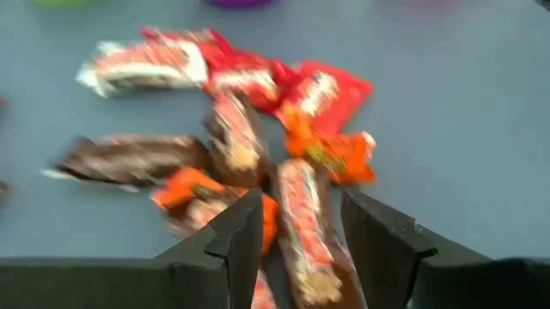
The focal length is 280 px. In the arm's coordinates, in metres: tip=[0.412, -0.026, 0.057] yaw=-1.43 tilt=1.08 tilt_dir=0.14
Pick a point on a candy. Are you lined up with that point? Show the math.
Candy: at (296, 202)
Going straight down, the gripper lands at: (297, 244)
Offset right in the picture ≈ 0.000 m
Offset up in the picture ≈ 0.022 m
Picture right, in the arm's axes = (cos(yaw), sin(yaw)) = (cos(-1.43), sin(-1.43)) = (0.140, -0.990)
Picture up, in the arm's axes = (-sin(yaw), cos(yaw)) = (0.990, 0.140)
Move = offset right · picture right + offset up · picture up = 0.000 · (0.140, -0.990) + 0.022 · (0.990, 0.140) = (0.022, 0.003) m
Goal = tip + move = (0.412, -0.026) + (0.022, 0.003) = (0.434, -0.023) m
Length of the move = √(0.022² + 0.003²) = 0.022 m
Lined up (within 0.02 m)? 0.022 ≥ 0.02, so no
